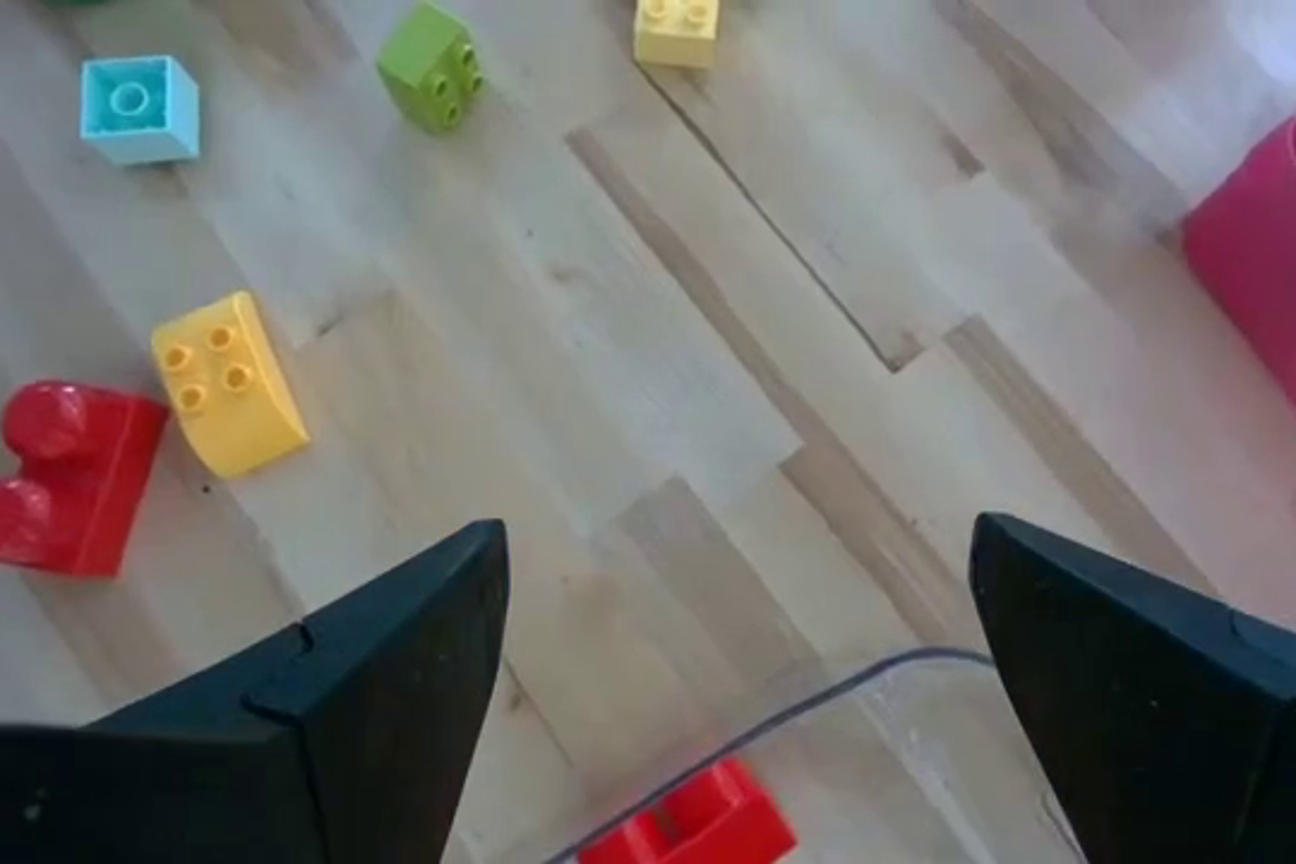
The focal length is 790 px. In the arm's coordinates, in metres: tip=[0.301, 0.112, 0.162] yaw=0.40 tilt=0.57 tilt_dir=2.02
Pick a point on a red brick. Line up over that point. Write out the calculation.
Red brick: pixel (61, 481)
Spot straight below the gripper: (731, 582)
Offset right in the picture ≈ -0.219 m
Offset up in the picture ≈ 0.030 m
Picture right, in the arm's axes = (cos(yaw), sin(yaw)) = (cos(0.40), sin(0.40)) = (0.921, 0.389)
Picture up, in the arm's axes = (-sin(yaw), cos(yaw)) = (-0.389, 0.921)
Move = offset right * picture right + offset up * picture up = -0.219 * (0.921, 0.389) + 0.030 * (-0.389, 0.921) = (-0.213, -0.058) m
Target = tip + move = (0.301, 0.112) + (-0.213, -0.058) = (0.088, 0.054) m
Distance to move = sqrt((-0.213)^2 + (-0.058)^2) = 0.221 m
Lined up already (within 0.02 m)? 0.221 >= 0.02, so no
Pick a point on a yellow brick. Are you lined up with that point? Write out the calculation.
Yellow brick: pixel (226, 382)
Spot straight below the gripper: (731, 582)
Offset right in the picture ≈ -0.172 m
Offset up in the picture ≈ 0.065 m
Picture right, in the arm's axes = (cos(yaw), sin(yaw)) = (cos(0.40), sin(0.40)) = (0.921, 0.389)
Picture up, in the arm's axes = (-sin(yaw), cos(yaw)) = (-0.389, 0.921)
Move = offset right * picture right + offset up * picture up = -0.172 * (0.921, 0.389) + 0.065 * (-0.389, 0.921) = (-0.184, -0.007) m
Target = tip + move = (0.301, 0.112) + (-0.184, -0.007) = (0.117, 0.105) m
Distance to move = sqrt((-0.184)^2 + (-0.007)^2) = 0.184 m
Lined up (within 0.02 m)? 0.184 >= 0.02, so no
